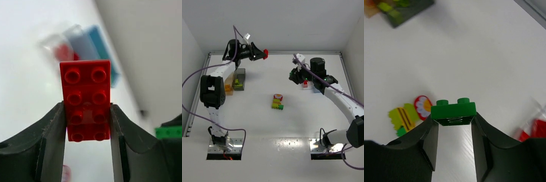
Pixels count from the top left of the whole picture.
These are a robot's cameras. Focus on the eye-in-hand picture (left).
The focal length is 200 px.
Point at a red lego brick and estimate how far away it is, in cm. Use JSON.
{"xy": [85, 98], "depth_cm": 13.9}
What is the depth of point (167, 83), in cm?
83.6
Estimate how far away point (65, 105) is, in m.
0.137
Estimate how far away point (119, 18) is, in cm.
78.4
